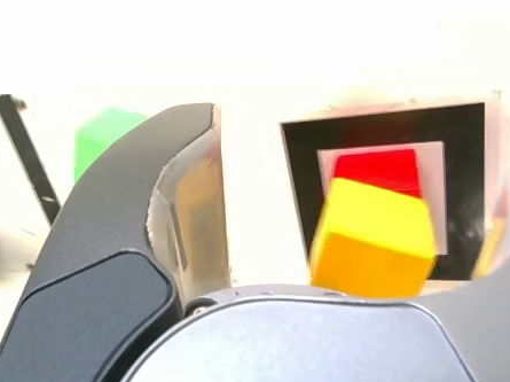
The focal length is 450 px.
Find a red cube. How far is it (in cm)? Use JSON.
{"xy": [378, 169], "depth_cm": 21.7}
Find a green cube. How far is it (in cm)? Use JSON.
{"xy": [101, 137], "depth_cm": 23.8}
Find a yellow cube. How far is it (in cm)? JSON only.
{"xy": [373, 239], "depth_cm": 16.3}
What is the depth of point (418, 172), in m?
0.229
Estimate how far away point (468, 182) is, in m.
0.224
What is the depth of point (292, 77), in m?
0.228
